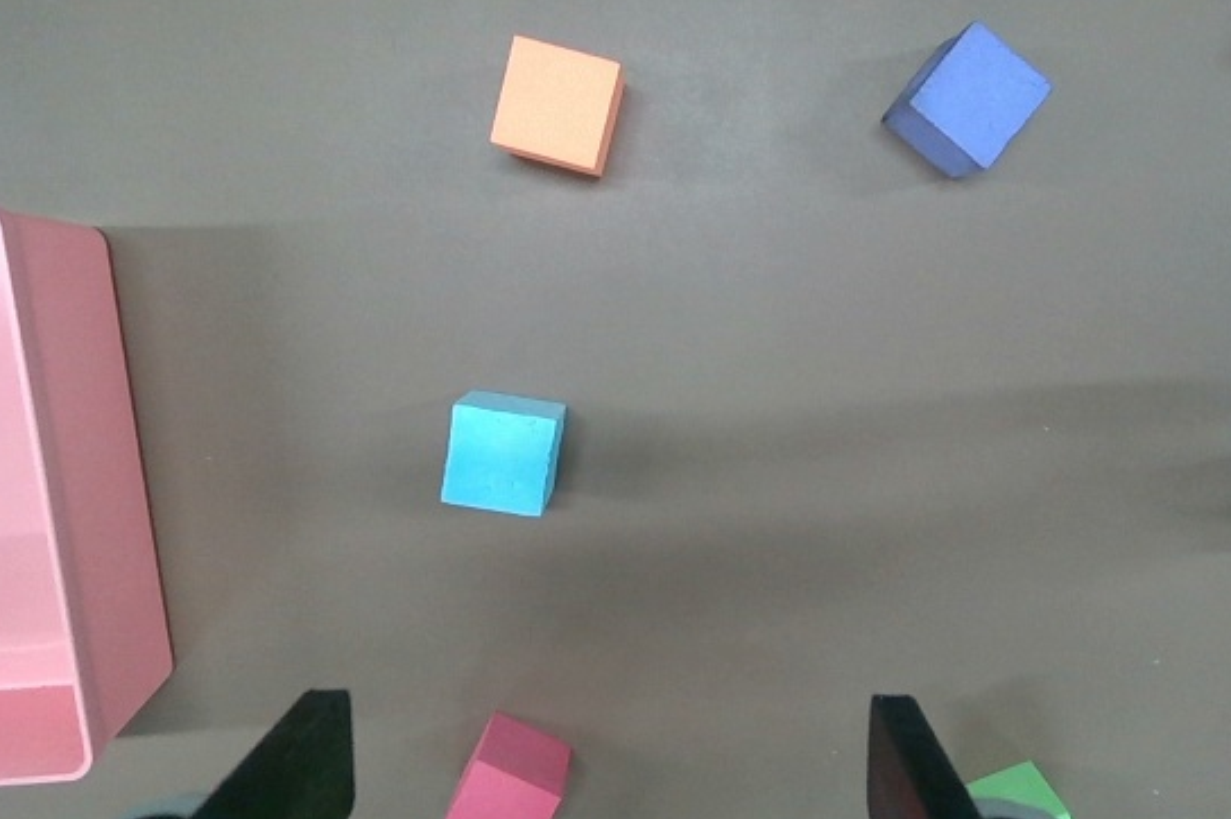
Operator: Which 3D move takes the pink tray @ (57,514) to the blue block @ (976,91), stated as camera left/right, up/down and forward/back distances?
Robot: Right 50.5 cm, up 23.5 cm and forward 1.2 cm.
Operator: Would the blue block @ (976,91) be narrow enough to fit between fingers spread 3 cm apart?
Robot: Nope.
